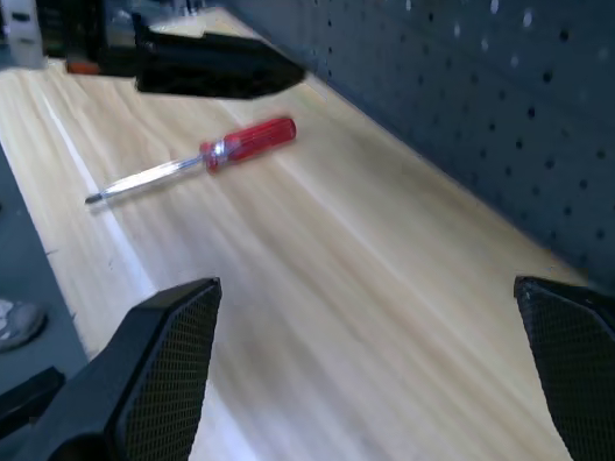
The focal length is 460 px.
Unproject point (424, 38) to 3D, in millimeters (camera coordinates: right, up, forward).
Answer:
(84, 138, 333)

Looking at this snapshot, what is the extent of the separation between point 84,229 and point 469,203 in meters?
0.290

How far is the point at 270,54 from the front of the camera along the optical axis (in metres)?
0.228

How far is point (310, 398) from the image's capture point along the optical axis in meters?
0.253

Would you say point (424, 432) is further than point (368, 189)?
No

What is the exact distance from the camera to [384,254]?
12.53 inches

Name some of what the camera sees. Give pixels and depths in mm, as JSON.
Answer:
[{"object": "red screwdriver", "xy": [205, 157], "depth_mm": 383}]

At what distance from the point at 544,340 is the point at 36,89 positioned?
21.23 inches

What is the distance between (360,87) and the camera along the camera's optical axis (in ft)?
1.395

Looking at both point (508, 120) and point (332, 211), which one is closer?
point (508, 120)

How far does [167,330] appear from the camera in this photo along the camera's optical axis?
0.245 feet

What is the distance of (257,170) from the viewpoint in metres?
0.383

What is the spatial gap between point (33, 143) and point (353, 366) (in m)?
0.352

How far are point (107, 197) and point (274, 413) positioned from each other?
22.3 centimetres

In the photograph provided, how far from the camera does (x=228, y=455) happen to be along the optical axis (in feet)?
0.769

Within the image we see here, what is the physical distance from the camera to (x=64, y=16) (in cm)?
17.9

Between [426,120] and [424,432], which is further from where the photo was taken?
[426,120]

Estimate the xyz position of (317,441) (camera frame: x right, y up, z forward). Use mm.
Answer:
(5, -111, 237)
